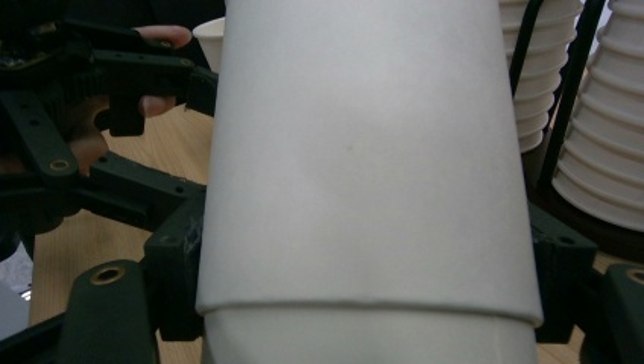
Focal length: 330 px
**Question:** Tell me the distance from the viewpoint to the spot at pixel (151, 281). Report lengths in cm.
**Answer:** It's about 6.4 cm away.

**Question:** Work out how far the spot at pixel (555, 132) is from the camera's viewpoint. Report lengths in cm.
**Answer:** Its depth is about 19.1 cm.

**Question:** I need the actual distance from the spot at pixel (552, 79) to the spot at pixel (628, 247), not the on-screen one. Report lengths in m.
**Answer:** Close to 0.109 m.

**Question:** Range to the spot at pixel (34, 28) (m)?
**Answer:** Roughly 0.145 m from the viewpoint.

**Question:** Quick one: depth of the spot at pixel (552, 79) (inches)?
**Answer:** Approximately 8.3 in.

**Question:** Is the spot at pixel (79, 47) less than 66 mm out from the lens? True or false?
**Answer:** False

